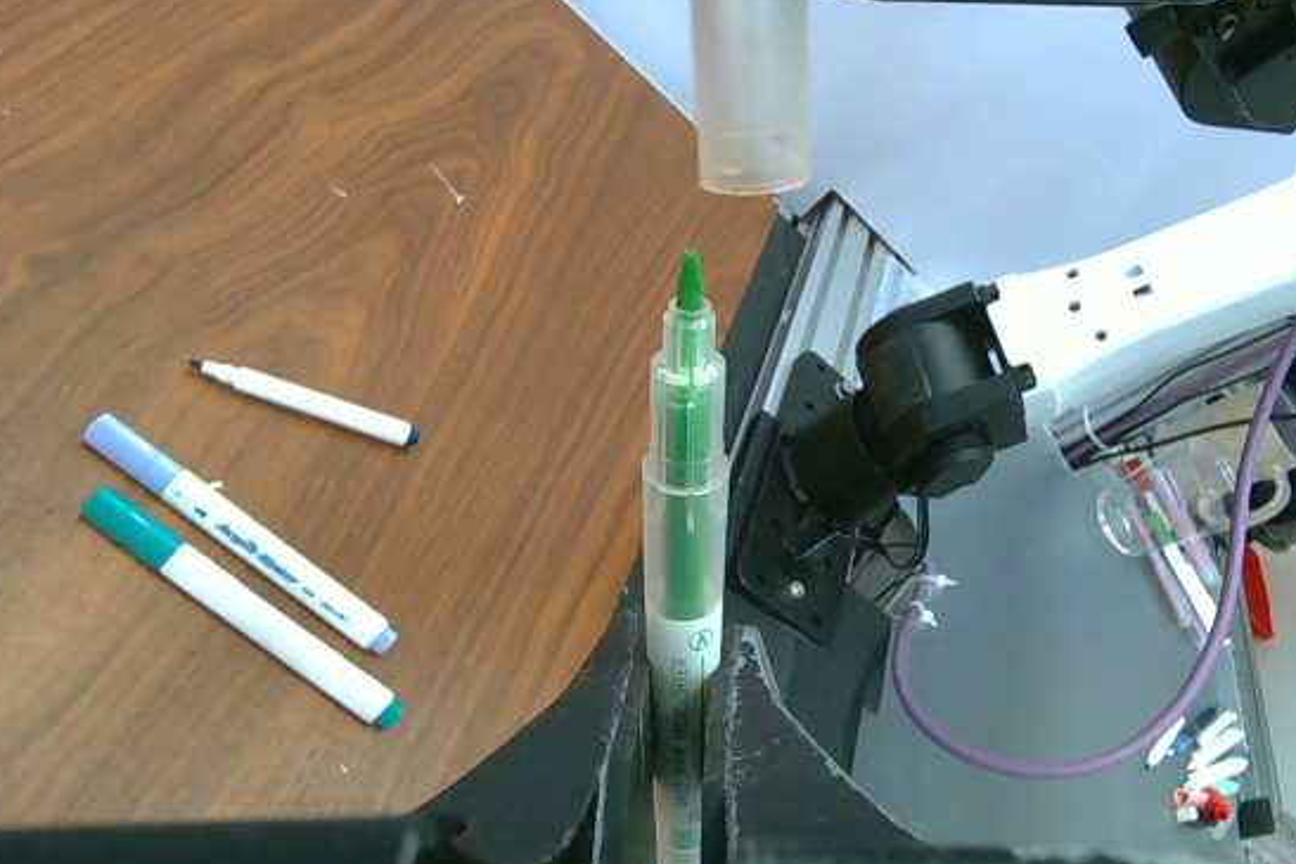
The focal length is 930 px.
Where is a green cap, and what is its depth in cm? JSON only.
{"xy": [110, 510], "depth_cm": 29.6}
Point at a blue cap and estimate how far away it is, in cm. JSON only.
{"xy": [114, 439], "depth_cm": 30.5}
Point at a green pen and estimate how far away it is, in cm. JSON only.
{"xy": [688, 462], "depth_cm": 9.9}
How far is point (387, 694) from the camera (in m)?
0.32
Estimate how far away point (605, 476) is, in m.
0.45
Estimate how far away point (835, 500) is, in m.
0.51
